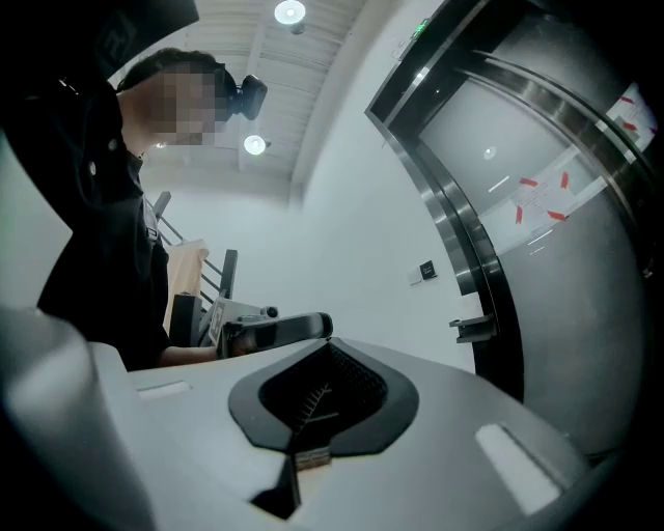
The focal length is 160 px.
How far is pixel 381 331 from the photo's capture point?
3.568ft

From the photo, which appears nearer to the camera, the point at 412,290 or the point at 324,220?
the point at 412,290

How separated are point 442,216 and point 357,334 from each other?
3.809 ft

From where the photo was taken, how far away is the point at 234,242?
3360 millimetres

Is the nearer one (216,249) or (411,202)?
(411,202)

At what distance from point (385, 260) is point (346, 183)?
1326 mm

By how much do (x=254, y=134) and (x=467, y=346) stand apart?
5521mm

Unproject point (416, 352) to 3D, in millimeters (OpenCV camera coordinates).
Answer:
(495, 511, 780)

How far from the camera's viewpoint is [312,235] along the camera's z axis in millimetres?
3042

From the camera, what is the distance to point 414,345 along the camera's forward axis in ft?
2.64

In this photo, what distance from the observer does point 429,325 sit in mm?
750

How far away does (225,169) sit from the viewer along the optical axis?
3938 mm

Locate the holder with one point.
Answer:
[474, 330]

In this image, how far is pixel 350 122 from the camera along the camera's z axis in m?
2.03

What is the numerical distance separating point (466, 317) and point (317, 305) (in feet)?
6.56

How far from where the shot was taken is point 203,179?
3.54m

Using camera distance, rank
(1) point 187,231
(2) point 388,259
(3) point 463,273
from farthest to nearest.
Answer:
(1) point 187,231 > (2) point 388,259 > (3) point 463,273

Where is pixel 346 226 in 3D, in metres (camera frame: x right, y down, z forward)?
(0.168, -0.443, 1.796)
